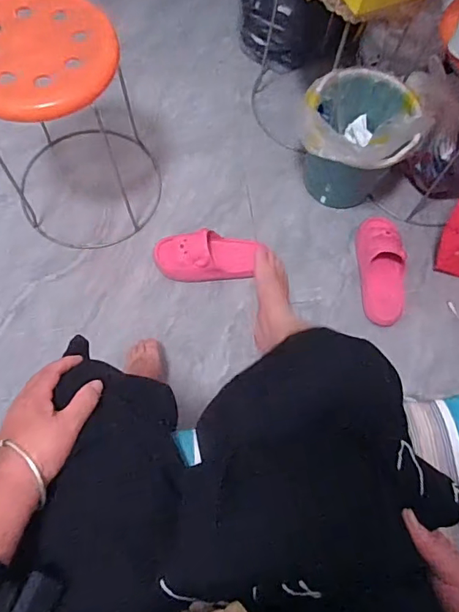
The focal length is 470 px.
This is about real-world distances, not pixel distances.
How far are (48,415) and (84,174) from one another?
3.014 feet

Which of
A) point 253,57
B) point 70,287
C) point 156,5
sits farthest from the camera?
point 156,5

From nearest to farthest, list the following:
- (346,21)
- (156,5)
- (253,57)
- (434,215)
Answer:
1. (346,21)
2. (434,215)
3. (253,57)
4. (156,5)

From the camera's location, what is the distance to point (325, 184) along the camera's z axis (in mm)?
1235

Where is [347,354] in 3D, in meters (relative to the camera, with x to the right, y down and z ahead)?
(0.132, 0.054, 0.523)

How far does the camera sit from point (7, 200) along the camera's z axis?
116.0 cm

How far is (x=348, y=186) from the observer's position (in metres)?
1.219

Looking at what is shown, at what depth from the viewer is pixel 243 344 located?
1062 mm

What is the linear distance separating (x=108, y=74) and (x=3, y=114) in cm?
19.1

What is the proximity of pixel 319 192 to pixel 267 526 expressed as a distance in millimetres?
1018

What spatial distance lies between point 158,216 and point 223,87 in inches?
19.36

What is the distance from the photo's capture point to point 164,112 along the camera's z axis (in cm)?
129.7

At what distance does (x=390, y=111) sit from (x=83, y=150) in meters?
0.766

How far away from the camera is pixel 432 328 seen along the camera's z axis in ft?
3.567

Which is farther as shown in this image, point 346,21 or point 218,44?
point 218,44

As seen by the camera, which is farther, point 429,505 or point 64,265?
point 64,265

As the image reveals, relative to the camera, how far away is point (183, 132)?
1.271 meters

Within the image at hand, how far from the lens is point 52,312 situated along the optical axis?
1071 millimetres

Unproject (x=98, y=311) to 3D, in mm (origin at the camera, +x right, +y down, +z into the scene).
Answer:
(-305, 13, 1090)

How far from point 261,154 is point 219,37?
48.6cm

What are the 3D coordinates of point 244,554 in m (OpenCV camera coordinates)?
(0.011, 0.191, 0.360)

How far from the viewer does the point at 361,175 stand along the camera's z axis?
3.972 feet

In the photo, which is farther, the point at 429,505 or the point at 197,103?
the point at 197,103
